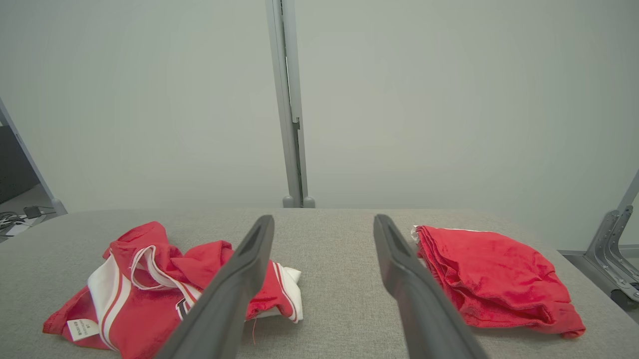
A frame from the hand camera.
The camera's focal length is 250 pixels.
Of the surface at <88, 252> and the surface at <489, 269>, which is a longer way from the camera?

The surface at <88, 252> sits farther back.

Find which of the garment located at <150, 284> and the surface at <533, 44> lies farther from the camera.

The surface at <533, 44> is more distant.

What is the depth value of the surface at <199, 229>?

About 45.4 centimetres from the camera.

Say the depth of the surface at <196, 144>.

It's 80.3 centimetres away.

